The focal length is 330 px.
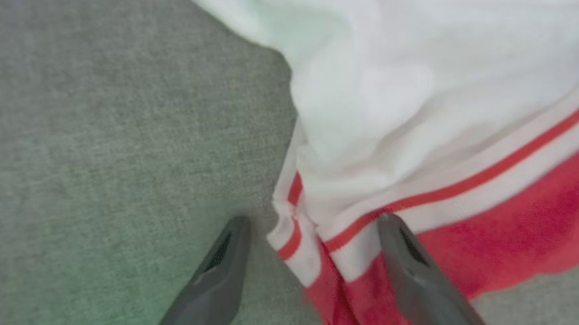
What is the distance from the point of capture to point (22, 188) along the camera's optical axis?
0.12 metres

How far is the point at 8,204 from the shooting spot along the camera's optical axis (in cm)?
11.4

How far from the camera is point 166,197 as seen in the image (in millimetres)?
114

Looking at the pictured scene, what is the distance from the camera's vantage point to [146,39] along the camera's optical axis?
0.12 m

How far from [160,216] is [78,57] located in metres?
0.06

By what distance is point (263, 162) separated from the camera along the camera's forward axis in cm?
11.4

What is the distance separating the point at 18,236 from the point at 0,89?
50 mm

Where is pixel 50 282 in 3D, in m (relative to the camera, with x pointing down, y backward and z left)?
(0.040, -0.112, 0.080)

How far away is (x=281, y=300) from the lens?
0.376 feet

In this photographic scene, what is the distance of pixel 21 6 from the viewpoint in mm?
113

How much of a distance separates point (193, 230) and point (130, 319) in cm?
3.7

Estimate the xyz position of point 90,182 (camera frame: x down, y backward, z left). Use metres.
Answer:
(0.007, -0.115, 0.067)

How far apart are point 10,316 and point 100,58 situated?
0.09 meters

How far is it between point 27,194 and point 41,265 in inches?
0.96

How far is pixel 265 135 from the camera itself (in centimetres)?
11.5

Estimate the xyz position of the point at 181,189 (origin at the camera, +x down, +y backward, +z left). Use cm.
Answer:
(0.9, -11.4, 3.7)

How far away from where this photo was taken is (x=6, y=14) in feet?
0.37
